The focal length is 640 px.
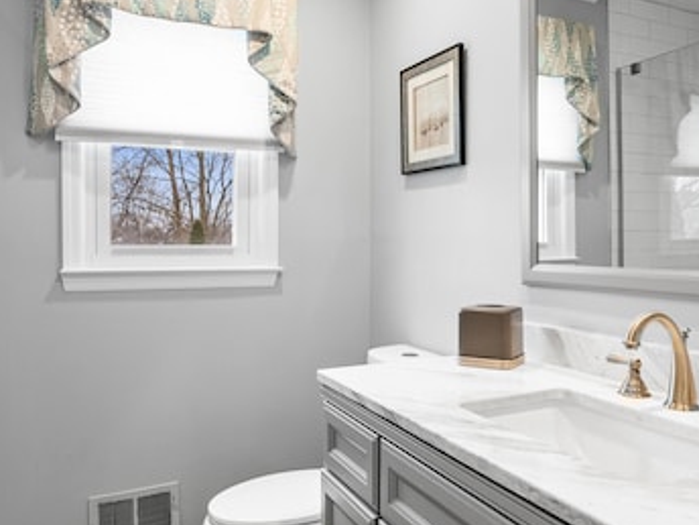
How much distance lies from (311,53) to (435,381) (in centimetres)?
157

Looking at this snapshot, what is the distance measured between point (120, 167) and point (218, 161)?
1.15 ft

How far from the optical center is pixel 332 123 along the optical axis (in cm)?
261

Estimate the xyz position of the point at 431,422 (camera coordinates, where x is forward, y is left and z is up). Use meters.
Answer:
(1.19, -0.15, -0.29)

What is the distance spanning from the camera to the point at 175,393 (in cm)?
238

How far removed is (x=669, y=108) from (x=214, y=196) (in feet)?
5.41

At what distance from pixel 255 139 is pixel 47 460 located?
132 cm

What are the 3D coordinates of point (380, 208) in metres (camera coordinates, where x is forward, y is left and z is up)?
(2.61, -0.13, 0.22)

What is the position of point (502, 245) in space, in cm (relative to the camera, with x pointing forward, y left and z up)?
(190, -46, 5)

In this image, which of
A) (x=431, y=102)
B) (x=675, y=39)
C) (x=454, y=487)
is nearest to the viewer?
(x=454, y=487)

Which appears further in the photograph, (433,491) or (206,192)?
(206,192)

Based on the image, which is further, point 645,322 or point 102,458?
point 102,458

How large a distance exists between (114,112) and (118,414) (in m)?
1.05

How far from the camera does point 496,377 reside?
61.2 inches

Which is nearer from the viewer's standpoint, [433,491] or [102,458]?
[433,491]

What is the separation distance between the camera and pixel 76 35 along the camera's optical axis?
7.02 ft

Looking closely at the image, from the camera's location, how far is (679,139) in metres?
1.33

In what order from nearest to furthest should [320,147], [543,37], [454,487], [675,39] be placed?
[454,487] < [675,39] < [543,37] < [320,147]

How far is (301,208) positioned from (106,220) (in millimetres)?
720

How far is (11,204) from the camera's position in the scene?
2161mm

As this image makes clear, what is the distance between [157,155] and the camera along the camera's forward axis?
237 centimetres

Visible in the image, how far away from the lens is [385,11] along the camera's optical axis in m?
2.53

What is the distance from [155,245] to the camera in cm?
237
